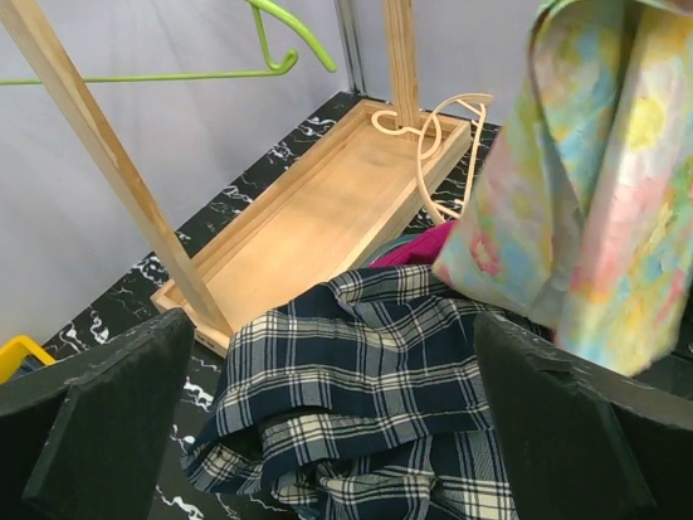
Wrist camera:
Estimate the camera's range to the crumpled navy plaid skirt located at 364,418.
443 millimetres
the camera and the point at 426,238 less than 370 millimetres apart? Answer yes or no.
no
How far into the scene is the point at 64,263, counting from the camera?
746 millimetres
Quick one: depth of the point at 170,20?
743 millimetres
